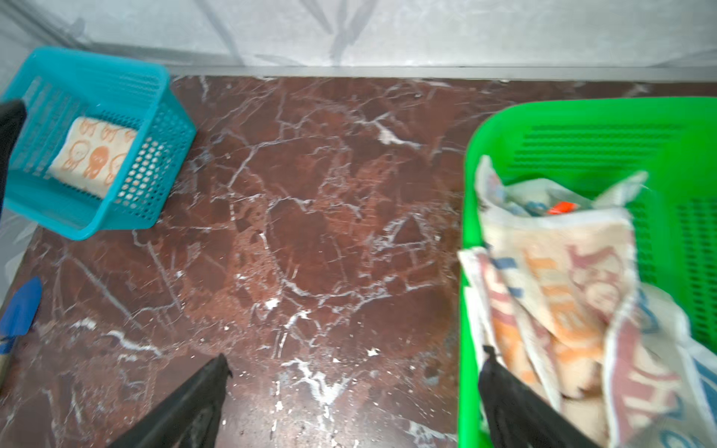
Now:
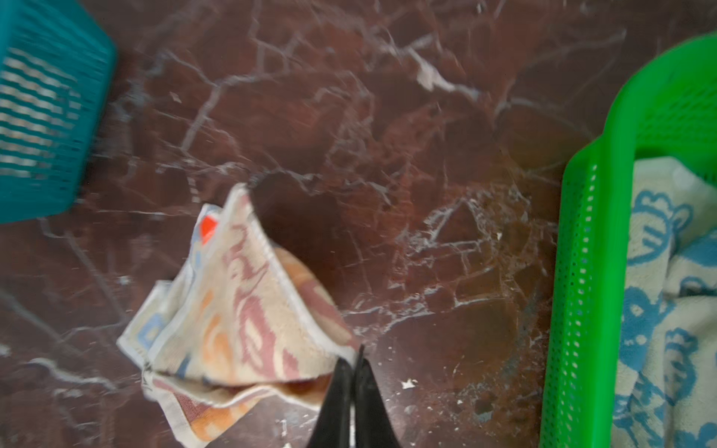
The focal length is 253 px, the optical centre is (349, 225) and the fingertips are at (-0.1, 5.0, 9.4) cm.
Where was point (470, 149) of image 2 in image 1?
[415, 180]
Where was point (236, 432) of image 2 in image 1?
[241, 391]
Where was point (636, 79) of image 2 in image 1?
[480, 129]
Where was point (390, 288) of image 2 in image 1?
[360, 277]
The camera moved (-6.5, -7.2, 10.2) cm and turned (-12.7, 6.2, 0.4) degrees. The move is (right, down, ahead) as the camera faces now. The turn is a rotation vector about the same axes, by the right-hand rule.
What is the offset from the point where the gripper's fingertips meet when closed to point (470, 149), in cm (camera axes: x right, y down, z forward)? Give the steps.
In image 1: (415, 180)
Lens distortion: small
With the camera's turn undone = (415, 180) rotated by (12.7, -6.2, -0.4) degrees = (389, 120)
Shift in x = 389 − 470 = -81 px
Pixels from centre = 389 − 349 = 40 px
Depth = (focal length × move right − pixels from centre × move ahead) / shift = (253 × (-6.5) − 40 × 10.2) / (-81) = (-1644.5 − 408) / (-81) = -2052.5 / (-81) = 25.3 cm
Right of the camera ≈ 12.2 cm
Down from the camera ≈ -7.1 cm
Offset = (right, down, depth) − fingertips = (12.2, -7.1, 25.3) − (-0.1, 5.0, 9.4) = (12.3, -12.1, 15.9) cm
Is that point where the fingertips would close? no
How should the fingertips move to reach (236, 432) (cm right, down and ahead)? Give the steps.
In image 1: (241, 391)
Lens distortion: small
With the camera's turn undone = (241, 391) rotated by (12.7, -6.2, -0.4) degrees = (222, 327)
Shift in y = 327 − 432 = -105 px
Pixels from centre = 327 − 225 = 102 px
Depth = (focal length × move down − pixels from centre × move ahead) / shift = (253 × (-7.2) − 102 × 10.2) / (-105) = (-1821.6 − 1040.4) / (-105) = -2862 / (-105) = 27.3 cm
Right of the camera ≈ -12.1 cm
Down from the camera ≈ 21.0 cm
Offset = (right, down, depth) − fingertips = (-12.1, 21.0, 27.3) − (-0.1, 5.0, 9.4) = (-12.0, 16.0, 17.9) cm
Is that point where the fingertips would close? no
